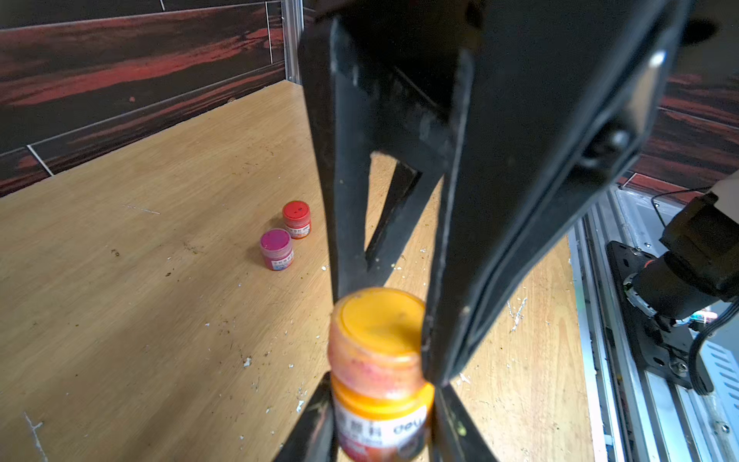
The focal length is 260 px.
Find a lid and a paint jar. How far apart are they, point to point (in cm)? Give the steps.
Lid: at (275, 239), depth ≈ 28.3 cm
Paint jar: at (383, 395), depth ≈ 6.3 cm
Difference in the image plane ≈ 11.8 cm
Depth difference = 28.3 − 6.3 = 22.0 cm
Distance = √(difference in the image plane² + depth difference²) = √(11.8² + 22.0²) = 25.0 cm
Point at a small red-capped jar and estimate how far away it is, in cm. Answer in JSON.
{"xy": [296, 210], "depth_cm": 31.7}
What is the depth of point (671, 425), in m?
0.253
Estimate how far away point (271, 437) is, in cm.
20.2
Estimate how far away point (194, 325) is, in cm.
24.6
